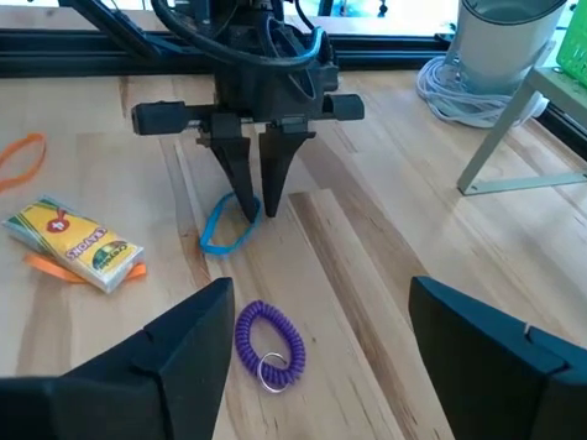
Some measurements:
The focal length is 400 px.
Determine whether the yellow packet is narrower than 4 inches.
yes
